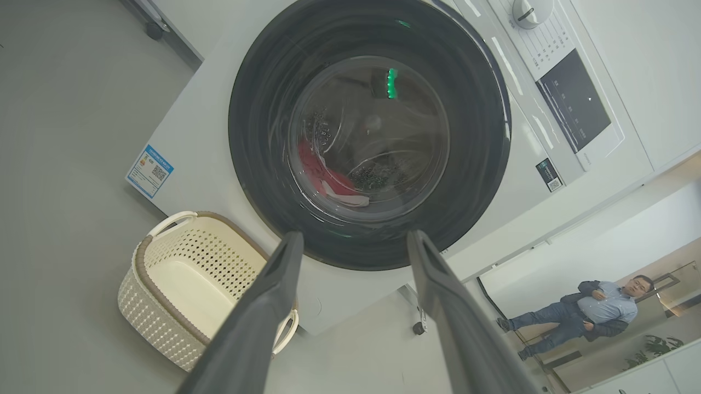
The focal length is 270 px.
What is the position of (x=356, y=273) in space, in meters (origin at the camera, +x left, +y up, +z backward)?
(-0.008, -0.133, -0.560)

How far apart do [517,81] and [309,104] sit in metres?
0.343

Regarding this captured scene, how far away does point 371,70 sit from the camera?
0.440 metres

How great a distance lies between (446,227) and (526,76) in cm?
27.2

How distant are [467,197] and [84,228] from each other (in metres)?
0.695

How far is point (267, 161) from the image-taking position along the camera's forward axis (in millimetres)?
482

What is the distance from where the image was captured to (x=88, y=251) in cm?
45.7

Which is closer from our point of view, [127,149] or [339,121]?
[339,121]

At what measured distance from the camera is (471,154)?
0.428 m

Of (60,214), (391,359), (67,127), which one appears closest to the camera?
(60,214)

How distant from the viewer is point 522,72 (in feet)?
1.350

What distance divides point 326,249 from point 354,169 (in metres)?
0.166

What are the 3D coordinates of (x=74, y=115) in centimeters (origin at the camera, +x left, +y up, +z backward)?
(66.0, 22.8, -59.6)

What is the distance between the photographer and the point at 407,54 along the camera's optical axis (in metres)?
0.408

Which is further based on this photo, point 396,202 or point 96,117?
point 96,117

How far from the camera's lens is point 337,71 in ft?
1.448

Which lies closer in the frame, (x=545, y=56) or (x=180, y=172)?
(x=545, y=56)

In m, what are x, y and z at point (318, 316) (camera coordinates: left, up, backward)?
(0.078, -0.242, -0.612)

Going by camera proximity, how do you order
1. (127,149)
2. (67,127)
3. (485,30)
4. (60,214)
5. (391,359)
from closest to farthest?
(485,30), (60,214), (67,127), (127,149), (391,359)

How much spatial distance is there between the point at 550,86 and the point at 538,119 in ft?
0.173

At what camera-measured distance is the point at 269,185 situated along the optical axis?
48.4 centimetres

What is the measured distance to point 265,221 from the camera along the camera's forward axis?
484mm

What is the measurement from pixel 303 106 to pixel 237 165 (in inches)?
6.04
